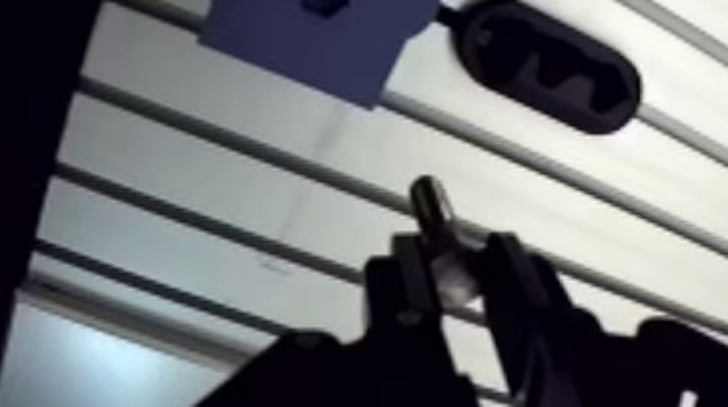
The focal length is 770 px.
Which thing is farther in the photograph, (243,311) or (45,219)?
(243,311)

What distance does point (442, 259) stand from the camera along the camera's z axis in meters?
0.171

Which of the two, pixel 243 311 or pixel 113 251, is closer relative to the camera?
pixel 113 251

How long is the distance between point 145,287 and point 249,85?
0.135 meters

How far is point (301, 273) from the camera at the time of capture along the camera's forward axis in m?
0.422

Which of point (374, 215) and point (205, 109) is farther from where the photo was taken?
point (374, 215)

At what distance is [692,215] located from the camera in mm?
428

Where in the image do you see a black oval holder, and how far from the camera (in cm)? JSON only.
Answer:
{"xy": [548, 65], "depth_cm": 34.4}

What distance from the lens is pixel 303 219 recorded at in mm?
406

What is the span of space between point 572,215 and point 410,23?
179 millimetres

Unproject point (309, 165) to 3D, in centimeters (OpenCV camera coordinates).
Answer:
(-2.8, -2.0, 39.7)

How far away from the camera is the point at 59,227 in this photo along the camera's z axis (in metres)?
0.396

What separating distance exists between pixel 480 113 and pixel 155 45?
165 millimetres

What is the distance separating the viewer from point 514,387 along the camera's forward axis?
153mm

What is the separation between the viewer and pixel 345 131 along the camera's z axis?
1.262 feet

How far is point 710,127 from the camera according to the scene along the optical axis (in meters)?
0.401

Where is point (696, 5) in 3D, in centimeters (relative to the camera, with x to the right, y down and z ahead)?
(17.6, -10.3, 36.8)

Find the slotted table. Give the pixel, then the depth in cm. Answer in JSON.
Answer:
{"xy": [716, 205], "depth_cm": 42.6}

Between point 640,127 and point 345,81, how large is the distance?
186 millimetres
